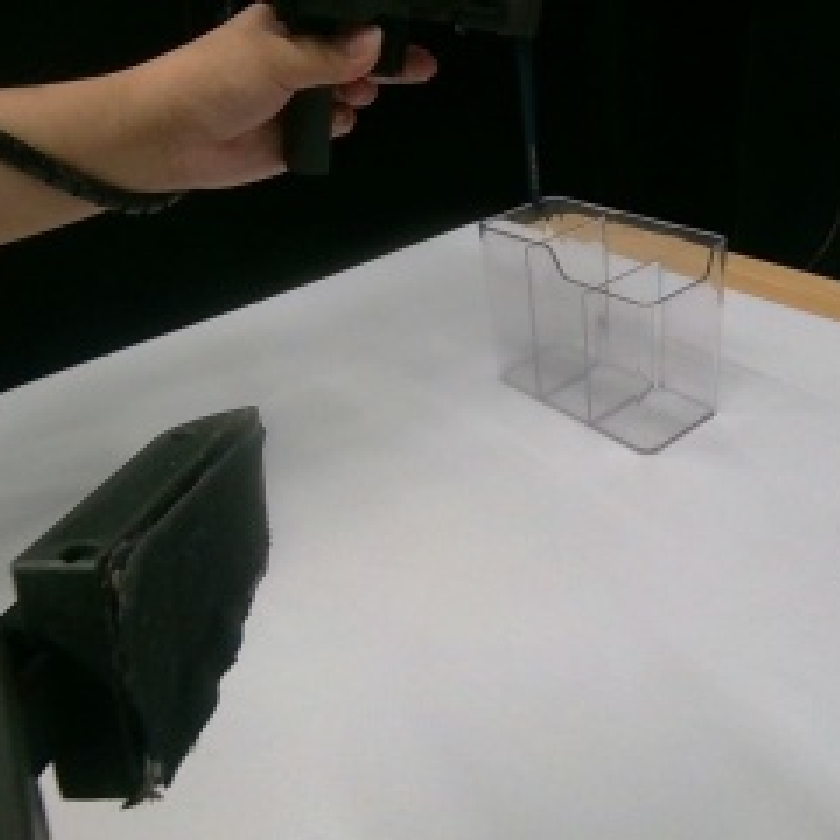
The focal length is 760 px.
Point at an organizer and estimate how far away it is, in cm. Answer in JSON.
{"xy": [607, 323], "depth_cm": 37.4}
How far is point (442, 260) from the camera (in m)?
0.661
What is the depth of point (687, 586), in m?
0.319
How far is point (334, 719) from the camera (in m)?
0.284
